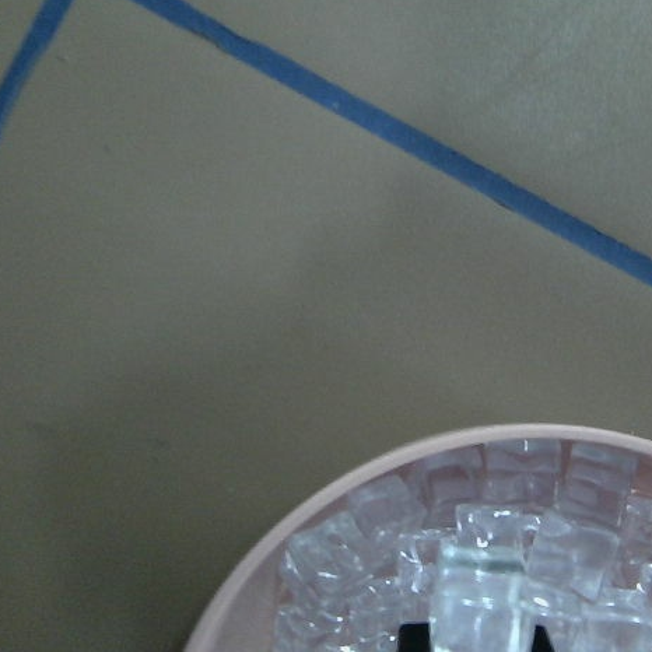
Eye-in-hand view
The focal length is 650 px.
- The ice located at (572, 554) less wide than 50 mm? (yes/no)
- Yes
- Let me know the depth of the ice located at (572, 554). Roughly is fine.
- 205 mm
